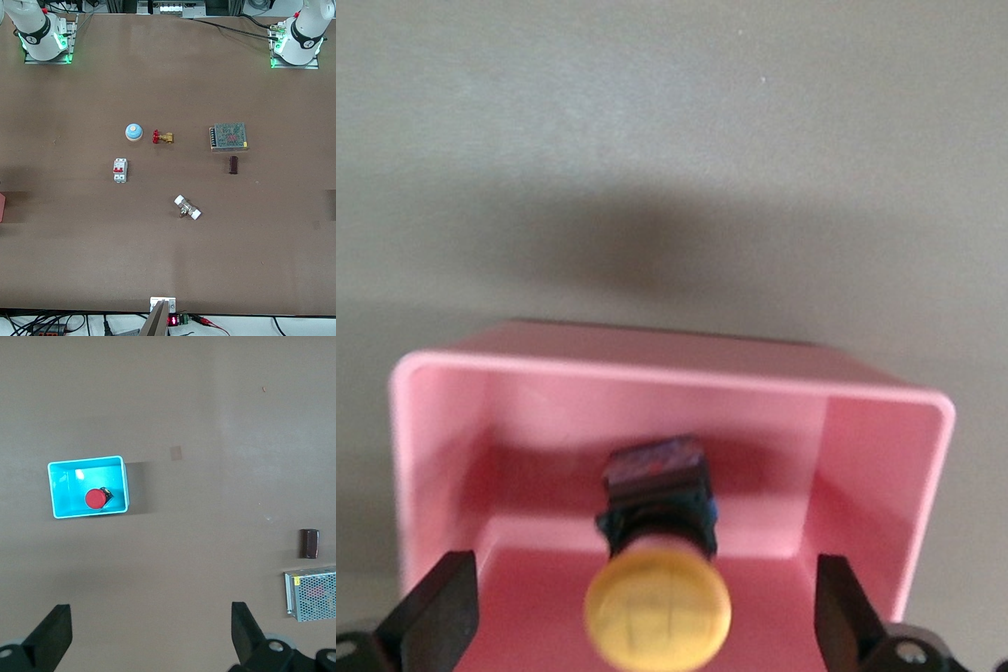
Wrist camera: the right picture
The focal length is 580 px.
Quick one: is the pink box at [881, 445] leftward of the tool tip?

No.

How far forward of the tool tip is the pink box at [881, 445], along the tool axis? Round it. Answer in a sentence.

Along where the gripper points, the separation between its tips and the pink box at [881, 445] is 1 in.

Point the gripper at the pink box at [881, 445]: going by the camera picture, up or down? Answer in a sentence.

To line up on the pink box at [881, 445], the camera view shows the gripper should go up.

